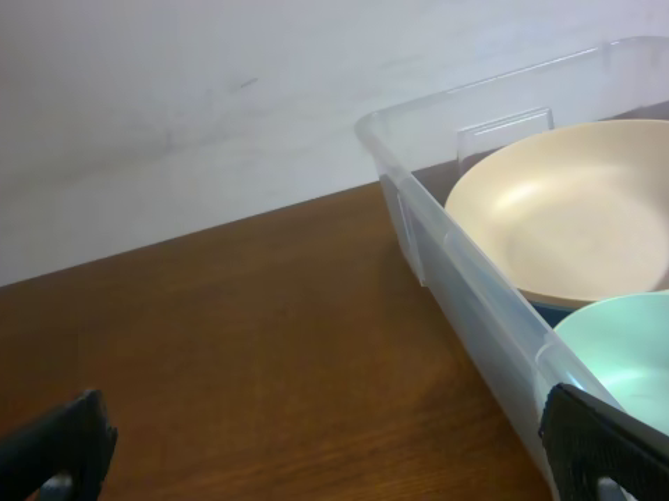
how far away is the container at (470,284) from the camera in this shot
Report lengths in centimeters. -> About 18.8 centimeters.
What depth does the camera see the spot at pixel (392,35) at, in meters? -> Roughly 0.554 meters from the viewpoint.
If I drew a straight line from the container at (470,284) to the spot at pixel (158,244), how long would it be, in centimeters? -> That's roughly 54.1 centimeters.
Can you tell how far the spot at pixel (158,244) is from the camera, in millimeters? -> The depth is 635 millimeters.
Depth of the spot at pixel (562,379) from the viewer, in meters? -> Roughly 0.135 meters from the viewpoint.
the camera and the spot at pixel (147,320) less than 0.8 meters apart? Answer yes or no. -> yes
